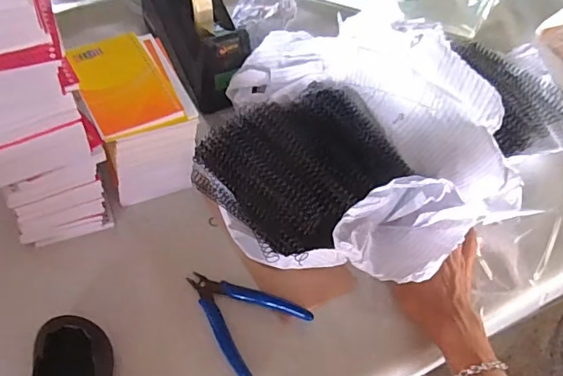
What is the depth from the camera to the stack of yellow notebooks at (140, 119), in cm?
52.1
